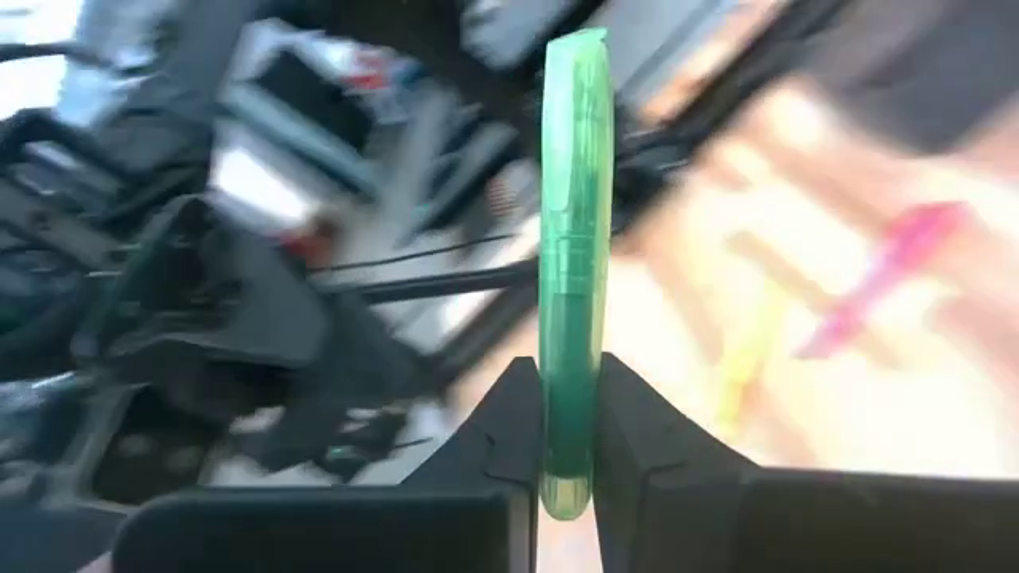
Moving the red marker at (925, 225) over to the green marker at (578, 124) requires a horizontal shift in the frame to the left.
toward the green marker at (578, 124), the camera-relative depth direction for the red marker at (925, 225): closer
